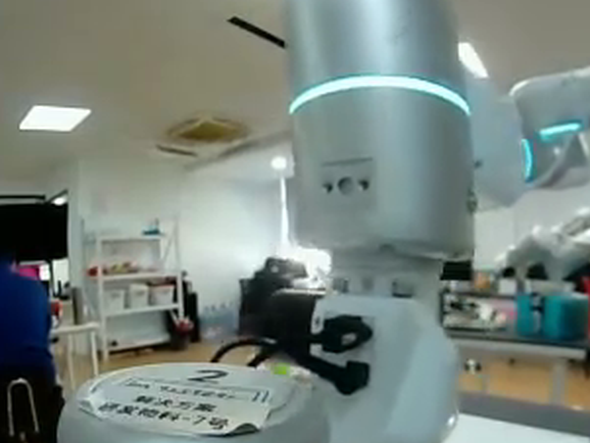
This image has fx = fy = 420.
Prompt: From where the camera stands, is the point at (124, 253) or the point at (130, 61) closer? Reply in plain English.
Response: I'd say the point at (130, 61).

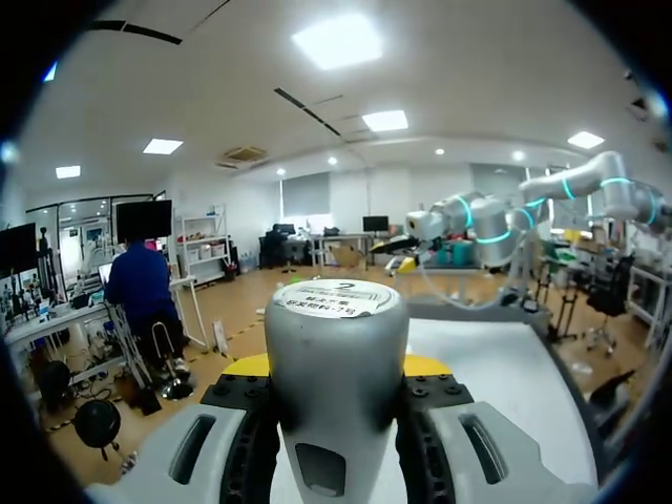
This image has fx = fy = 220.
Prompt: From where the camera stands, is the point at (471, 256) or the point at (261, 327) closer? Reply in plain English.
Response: I'd say the point at (471, 256).

